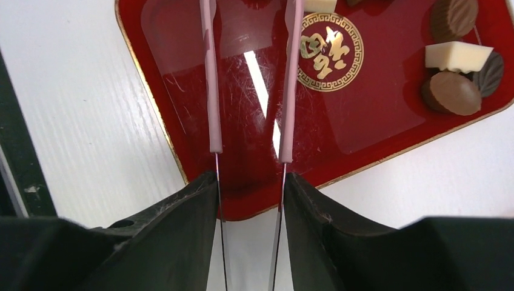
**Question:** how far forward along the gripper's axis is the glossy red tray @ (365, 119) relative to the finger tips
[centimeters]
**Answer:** 5.1 cm

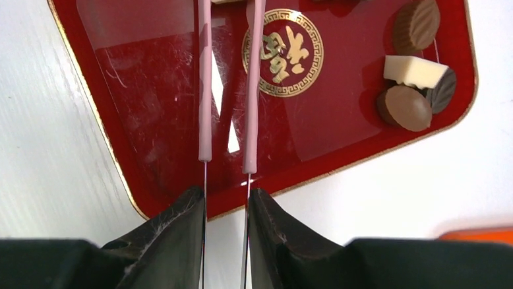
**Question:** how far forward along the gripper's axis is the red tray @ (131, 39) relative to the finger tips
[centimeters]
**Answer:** 7.9 cm

